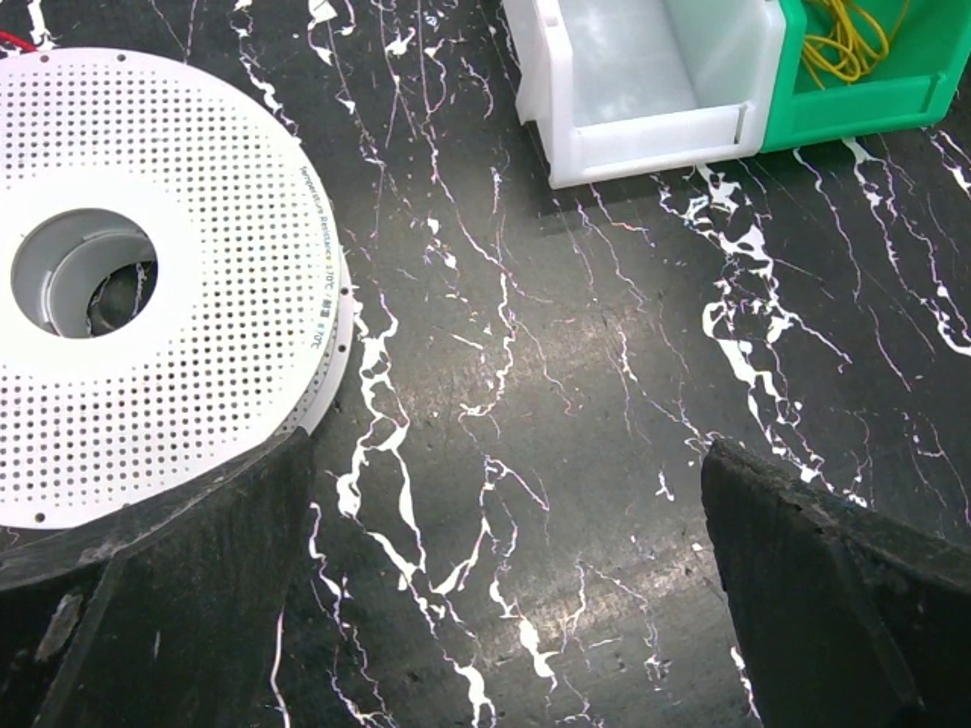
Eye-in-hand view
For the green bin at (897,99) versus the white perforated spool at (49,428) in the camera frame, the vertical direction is up.
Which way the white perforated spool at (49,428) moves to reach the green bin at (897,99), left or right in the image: right.
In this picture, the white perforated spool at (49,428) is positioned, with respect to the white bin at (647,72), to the left.
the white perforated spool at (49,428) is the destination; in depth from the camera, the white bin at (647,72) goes closer
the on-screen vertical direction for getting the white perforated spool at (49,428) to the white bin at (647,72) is up
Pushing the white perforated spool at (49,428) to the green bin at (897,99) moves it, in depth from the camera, farther
